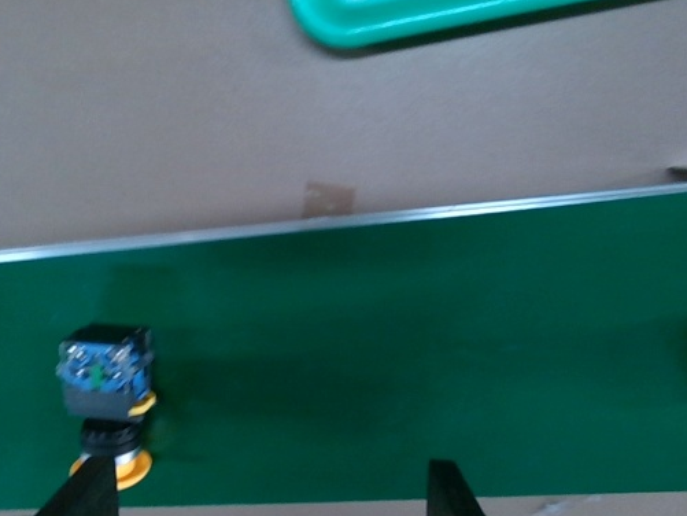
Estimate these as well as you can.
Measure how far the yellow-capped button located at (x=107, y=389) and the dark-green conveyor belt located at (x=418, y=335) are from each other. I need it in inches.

5.9 in

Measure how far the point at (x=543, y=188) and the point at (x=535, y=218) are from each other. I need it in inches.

3.0 in

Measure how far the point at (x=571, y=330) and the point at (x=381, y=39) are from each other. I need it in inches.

6.6 in

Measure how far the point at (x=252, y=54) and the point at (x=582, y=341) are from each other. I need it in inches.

8.8 in

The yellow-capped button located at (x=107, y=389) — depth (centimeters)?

24.2 cm

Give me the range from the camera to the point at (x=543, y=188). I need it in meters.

0.303 m

